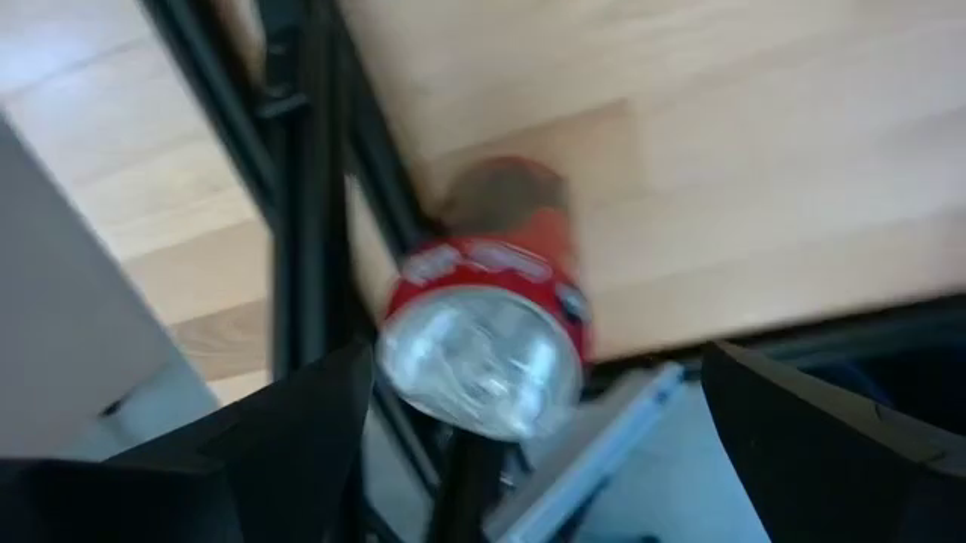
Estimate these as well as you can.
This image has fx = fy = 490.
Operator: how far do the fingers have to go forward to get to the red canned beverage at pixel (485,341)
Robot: 0.028 meters
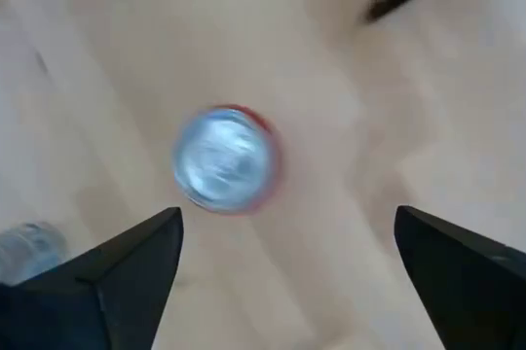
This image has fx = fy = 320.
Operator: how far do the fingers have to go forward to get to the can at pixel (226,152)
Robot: 0.064 meters
